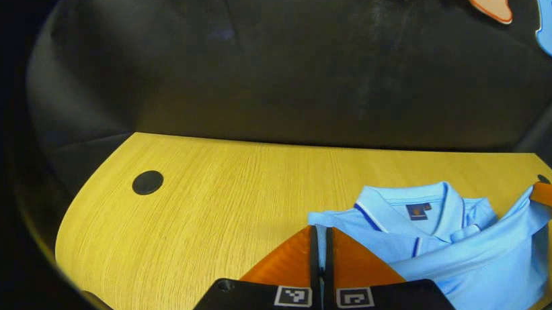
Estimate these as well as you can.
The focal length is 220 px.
(1) What is the depth value of pixel (329,295)? Use millimeters. Reply in plain English.
Solution: Pixel (329,295) sits 69mm from the camera.
(2) Not the pixel distance, the real one: how far is pixel (228,78) from pixel (329,295)? Use millimeters. Reply in plain English.
Solution: Straight-line distance, pixel (228,78) to pixel (329,295): 274mm.
(3) How much distance separates the camera from pixel (464,260)? Use millimeters. Reply in plain English.
Solution: The depth of pixel (464,260) is 130mm.
(4) how far away is pixel (238,103) from pixel (342,17)
Use millimeters. Reply in plain English.
Solution: As the crow flies, pixel (342,17) to pixel (238,103) is 186mm.
(5) From where this photo was taken, how far away is pixel (247,122)? Use millimeters. Reply in plain English.
Solution: Pixel (247,122) appears at a camera distance of 312mm.
(6) Please determine whether pixel (238,103) is closer to the camera than pixel (342,17). Write 1 for yes and 0 for no.
Solution: 0
(7) Say the depth of pixel (228,78). Use millimeters. Reply in plain English.
Solution: Pixel (228,78) has a depth from the camera of 262mm.
